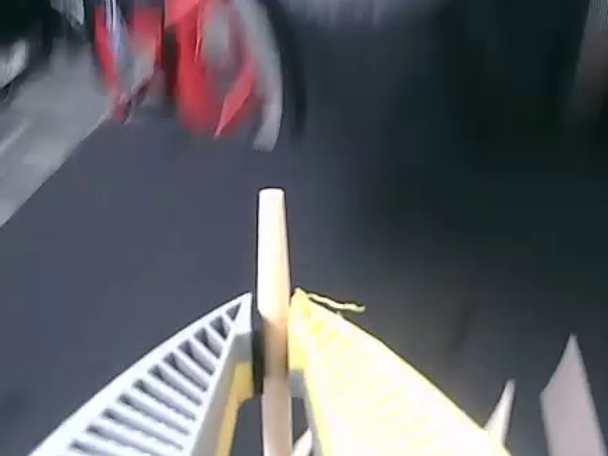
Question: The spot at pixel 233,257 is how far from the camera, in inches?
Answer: 20.0

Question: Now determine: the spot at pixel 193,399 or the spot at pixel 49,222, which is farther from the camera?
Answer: spot at pixel 49,222

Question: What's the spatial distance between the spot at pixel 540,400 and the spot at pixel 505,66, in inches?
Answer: 11.0

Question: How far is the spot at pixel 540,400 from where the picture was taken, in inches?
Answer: 15.9

